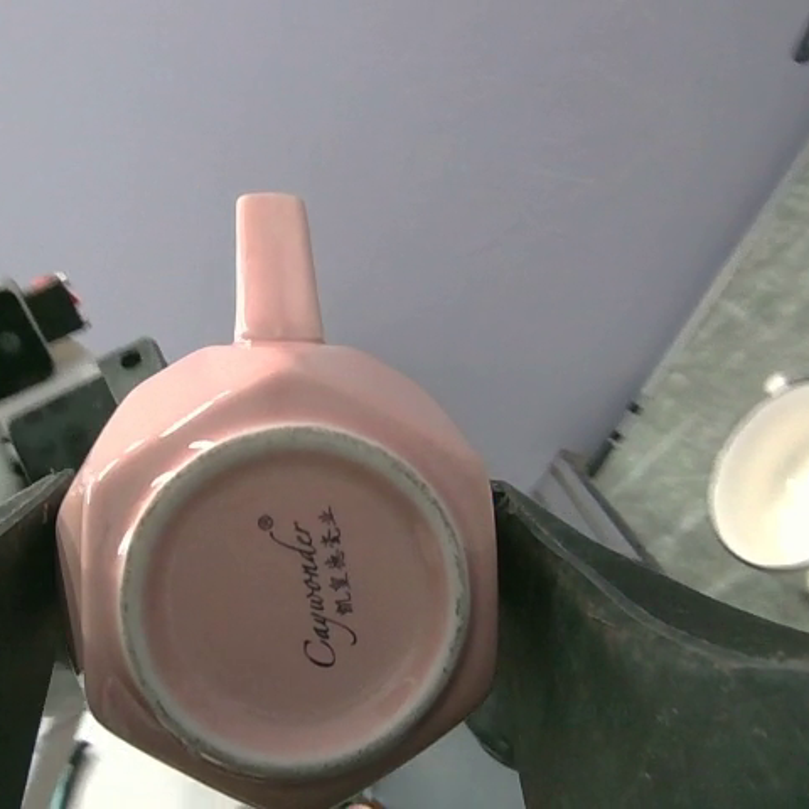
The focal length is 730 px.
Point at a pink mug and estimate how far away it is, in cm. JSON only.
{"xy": [277, 543], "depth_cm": 10.2}
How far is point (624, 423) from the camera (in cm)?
65.5
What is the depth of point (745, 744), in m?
0.057
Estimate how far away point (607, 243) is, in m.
0.626
